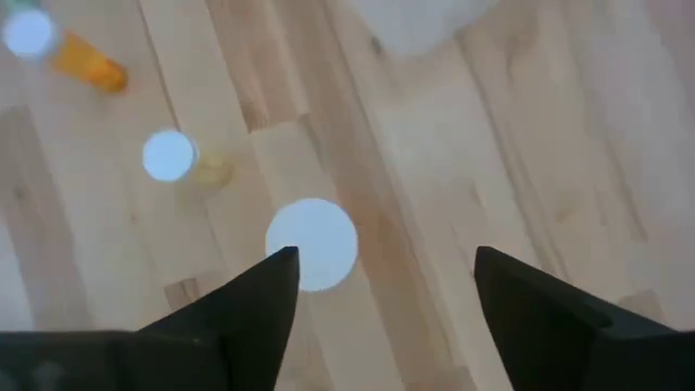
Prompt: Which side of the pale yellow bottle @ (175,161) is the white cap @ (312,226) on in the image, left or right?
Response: Right

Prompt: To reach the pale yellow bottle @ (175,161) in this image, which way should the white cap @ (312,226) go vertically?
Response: Up

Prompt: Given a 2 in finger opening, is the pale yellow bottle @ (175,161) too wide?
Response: No

